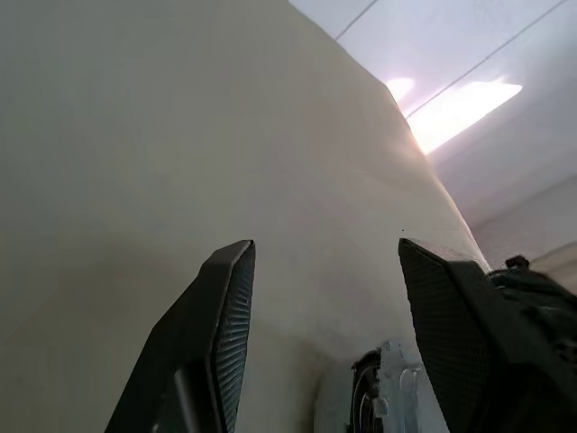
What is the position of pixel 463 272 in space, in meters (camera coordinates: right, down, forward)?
(0.037, 0.012, 0.073)

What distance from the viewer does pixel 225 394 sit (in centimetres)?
6.8

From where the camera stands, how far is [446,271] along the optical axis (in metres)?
0.07

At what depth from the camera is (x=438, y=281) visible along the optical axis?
7.8 centimetres

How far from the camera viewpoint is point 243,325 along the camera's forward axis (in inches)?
3.33

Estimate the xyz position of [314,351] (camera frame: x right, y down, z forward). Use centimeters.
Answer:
(1.4, 7.4, 19.5)

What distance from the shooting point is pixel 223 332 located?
6.7cm

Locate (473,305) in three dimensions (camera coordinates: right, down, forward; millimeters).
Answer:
(34, 16, 64)

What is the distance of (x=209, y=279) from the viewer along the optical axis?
76 millimetres

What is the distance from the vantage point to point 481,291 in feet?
0.22

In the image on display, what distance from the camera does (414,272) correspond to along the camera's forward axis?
9.5cm

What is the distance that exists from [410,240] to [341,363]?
0.13 meters

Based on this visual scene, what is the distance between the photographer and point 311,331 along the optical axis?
0.664 feet
